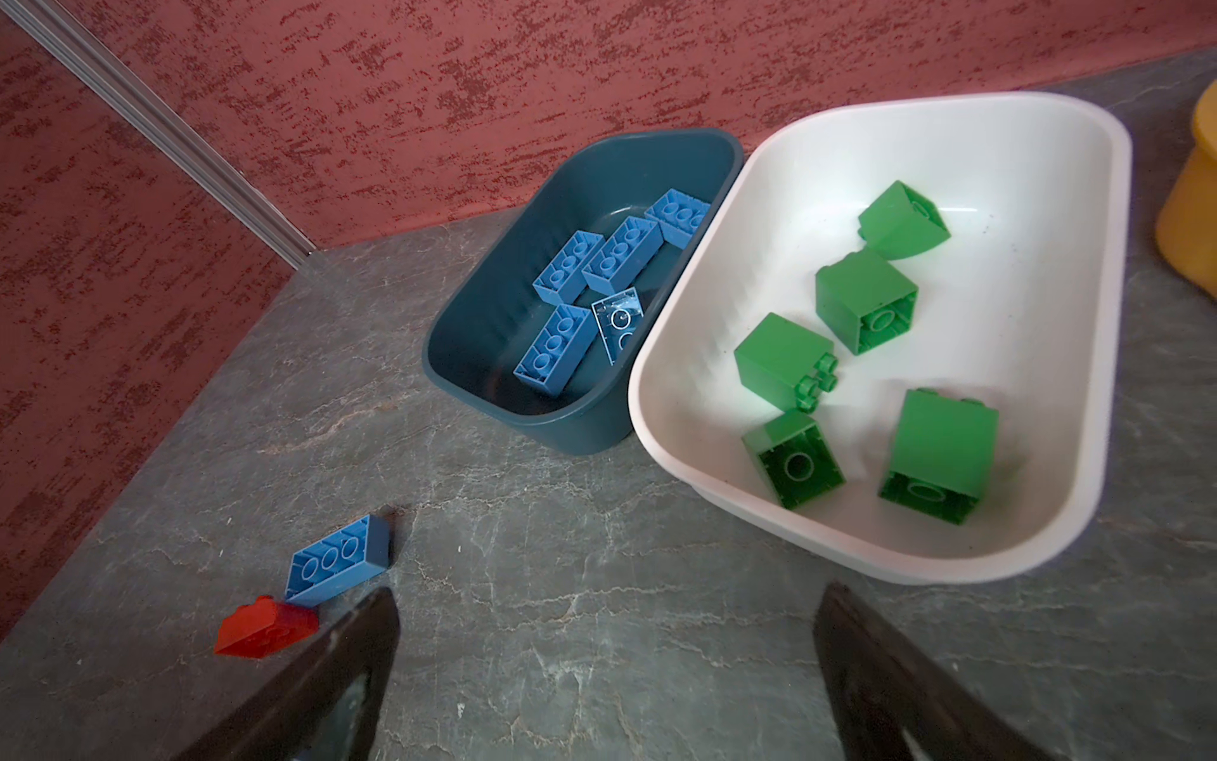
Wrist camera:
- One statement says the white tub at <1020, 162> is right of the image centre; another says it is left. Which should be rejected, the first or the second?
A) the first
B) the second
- B
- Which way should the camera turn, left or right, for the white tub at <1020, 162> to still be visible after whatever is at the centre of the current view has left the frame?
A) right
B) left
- A
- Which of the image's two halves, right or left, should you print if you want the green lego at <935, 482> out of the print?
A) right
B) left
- B
